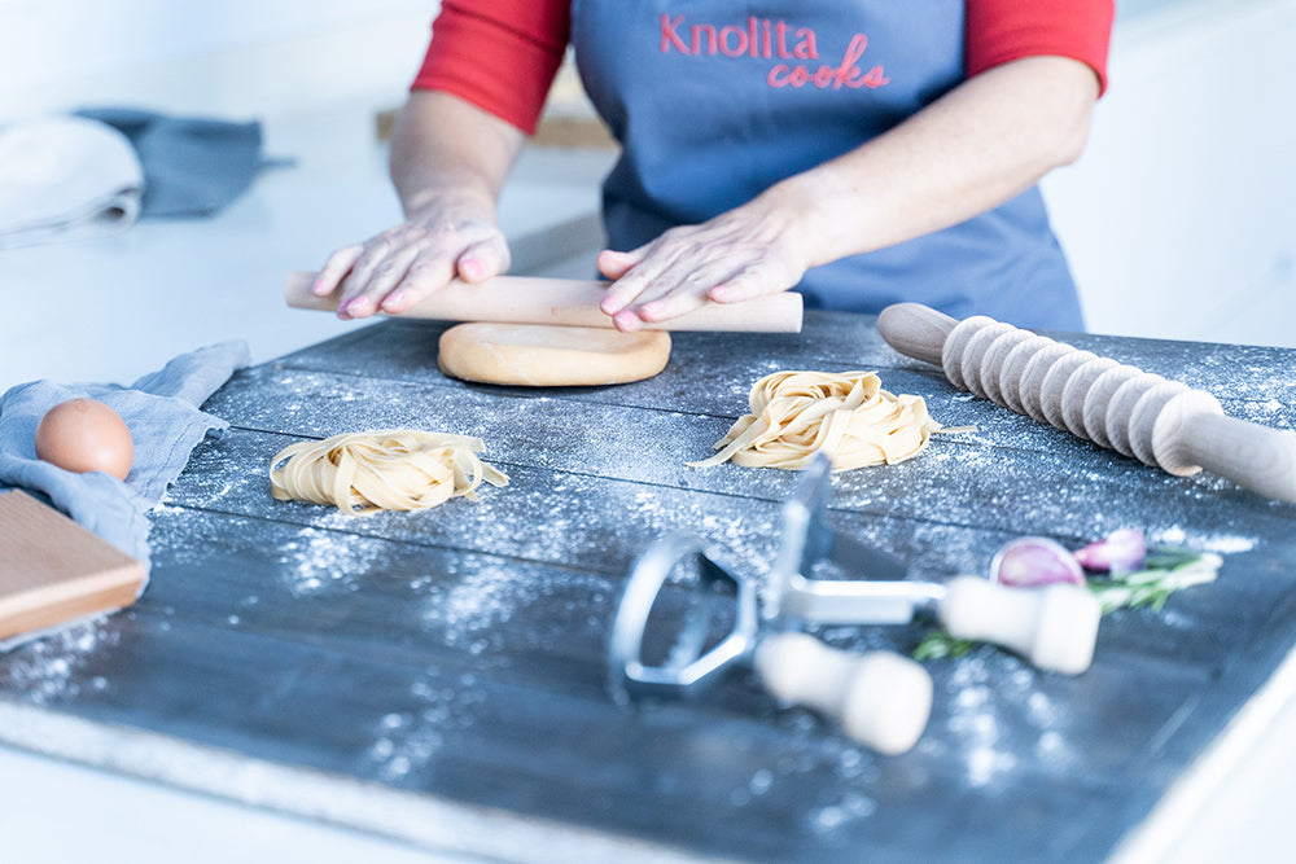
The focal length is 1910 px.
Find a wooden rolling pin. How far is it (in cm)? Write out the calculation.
Position in the image: (560, 305)
Opposite edges: (284, 293), (801, 316)
Size in the image = √((801 − 284)² + (316 − 293)²) = 518 px
Real size ≈ 35.4 cm
Depth = focal length × real size / size in the image = 1910 × 35.4 / 518 = 130.5 cm
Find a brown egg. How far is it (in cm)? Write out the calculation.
Position in the image: (86, 438)
Opposite edges: (36, 426), (134, 452)
Size in the image = √((134 − 36)² + (452 − 426)²) = 101 px
Real size ≈ 5.8 cm
Depth = focal length × real size / size in the image = 1910 × 5.8 / 101 = 109.7 cm
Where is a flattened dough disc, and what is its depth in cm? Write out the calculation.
Position in the image: (550, 355)
Opposite edges: (441, 352), (669, 358)
Size in the image = √((669 − 441)² + (358 − 352)²) = 228 px
Real size ≈ 15.2 cm
Depth = focal length × real size / size in the image = 1910 × 15.2 / 228 = 127.3 cm
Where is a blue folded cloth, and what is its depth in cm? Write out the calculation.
Position in the image: (188, 159)
Opposite edges: (77, 113), (255, 178)
Size in the image = √((255 − 77)² + (178 − 113)²) = 189 px
Real size ≈ 19.6 cm
Depth = focal length × real size / size in the image = 1910 × 19.6 / 189 = 198.1 cm
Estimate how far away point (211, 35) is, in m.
2.254
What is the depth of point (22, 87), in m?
2.013
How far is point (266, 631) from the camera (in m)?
0.957
